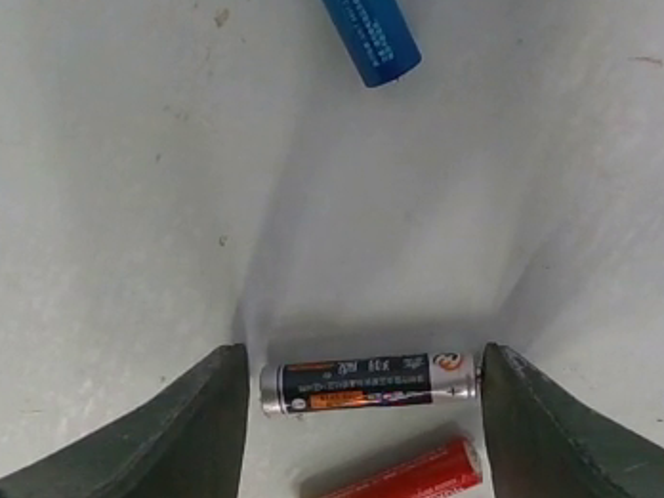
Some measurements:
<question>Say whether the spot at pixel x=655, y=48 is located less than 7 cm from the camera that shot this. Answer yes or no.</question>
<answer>No</answer>
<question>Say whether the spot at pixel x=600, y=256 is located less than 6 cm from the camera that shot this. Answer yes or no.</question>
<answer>No</answer>
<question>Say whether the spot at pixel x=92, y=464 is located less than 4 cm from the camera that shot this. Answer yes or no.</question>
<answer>No</answer>
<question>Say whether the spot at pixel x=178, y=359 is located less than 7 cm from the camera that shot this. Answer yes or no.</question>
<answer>No</answer>
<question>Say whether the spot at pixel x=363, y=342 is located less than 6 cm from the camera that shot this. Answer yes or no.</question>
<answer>No</answer>
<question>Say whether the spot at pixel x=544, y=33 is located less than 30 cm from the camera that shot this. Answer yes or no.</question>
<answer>Yes</answer>
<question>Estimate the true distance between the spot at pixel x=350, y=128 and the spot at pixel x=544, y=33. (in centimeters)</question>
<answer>3.6 cm</answer>
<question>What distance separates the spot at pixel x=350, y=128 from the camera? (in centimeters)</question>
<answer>13.0 cm</answer>
